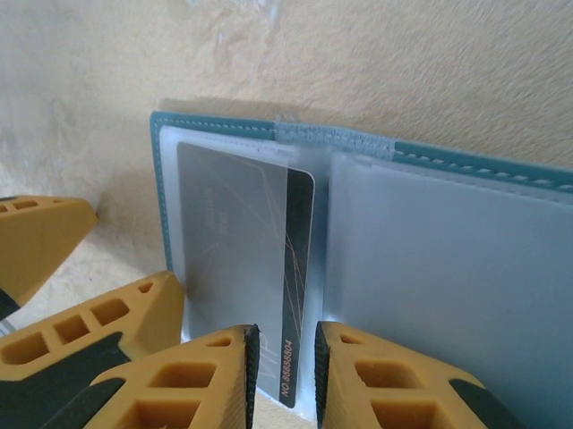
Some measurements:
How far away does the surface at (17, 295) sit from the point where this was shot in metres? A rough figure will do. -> roughly 0.18 metres
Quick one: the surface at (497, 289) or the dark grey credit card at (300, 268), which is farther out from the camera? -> the dark grey credit card at (300, 268)
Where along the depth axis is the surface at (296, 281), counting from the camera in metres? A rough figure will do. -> roughly 0.11 metres
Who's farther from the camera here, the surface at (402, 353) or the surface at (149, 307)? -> the surface at (149, 307)
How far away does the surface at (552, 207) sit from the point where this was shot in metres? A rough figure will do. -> roughly 0.07 metres
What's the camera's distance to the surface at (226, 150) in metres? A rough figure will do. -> roughly 0.11 metres
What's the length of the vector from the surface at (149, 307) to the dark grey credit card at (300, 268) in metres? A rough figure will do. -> roughly 0.05 metres
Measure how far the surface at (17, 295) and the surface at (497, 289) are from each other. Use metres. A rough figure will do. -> roughly 0.22 metres
